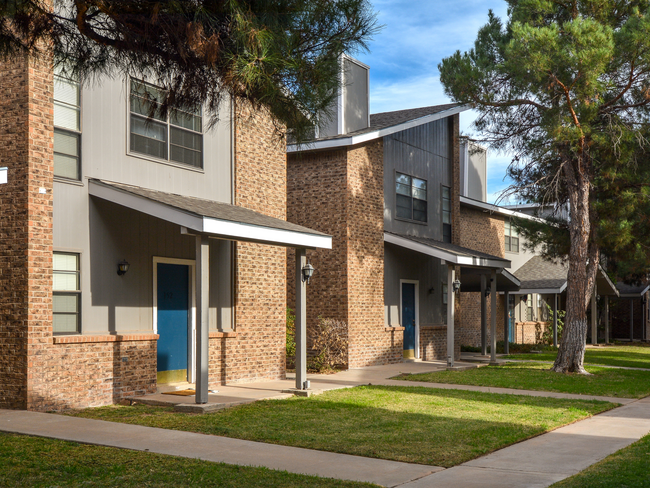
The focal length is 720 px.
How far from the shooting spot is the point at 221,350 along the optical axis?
13.5 metres

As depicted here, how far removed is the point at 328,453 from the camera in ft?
25.8

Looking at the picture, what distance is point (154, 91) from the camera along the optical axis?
354 inches

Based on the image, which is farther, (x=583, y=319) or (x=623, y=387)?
(x=583, y=319)

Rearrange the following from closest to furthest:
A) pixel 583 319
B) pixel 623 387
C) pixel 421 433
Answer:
1. pixel 421 433
2. pixel 623 387
3. pixel 583 319

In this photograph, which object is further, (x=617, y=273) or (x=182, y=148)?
(x=617, y=273)

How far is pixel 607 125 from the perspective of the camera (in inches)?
687

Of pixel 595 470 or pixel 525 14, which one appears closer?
pixel 595 470

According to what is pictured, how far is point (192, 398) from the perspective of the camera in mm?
11359

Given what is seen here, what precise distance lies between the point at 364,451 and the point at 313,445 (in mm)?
634

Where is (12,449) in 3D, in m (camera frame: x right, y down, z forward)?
(-3.28, 2.15, 7.53)

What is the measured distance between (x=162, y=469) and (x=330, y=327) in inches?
428

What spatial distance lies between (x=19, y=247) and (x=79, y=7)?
16.2 feet

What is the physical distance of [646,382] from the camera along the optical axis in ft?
52.8

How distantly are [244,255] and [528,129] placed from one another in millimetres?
8492

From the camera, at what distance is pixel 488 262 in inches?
762

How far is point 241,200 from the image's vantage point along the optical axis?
563 inches

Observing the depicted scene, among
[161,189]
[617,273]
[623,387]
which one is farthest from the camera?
[617,273]

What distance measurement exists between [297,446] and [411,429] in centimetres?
183

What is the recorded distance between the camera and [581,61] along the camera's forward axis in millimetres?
15250

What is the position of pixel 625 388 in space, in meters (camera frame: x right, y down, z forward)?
(6.18, 2.97, 14.77)

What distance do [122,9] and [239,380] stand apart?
8.95m

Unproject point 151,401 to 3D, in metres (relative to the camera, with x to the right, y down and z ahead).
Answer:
(-2.64, 2.40, 10.95)
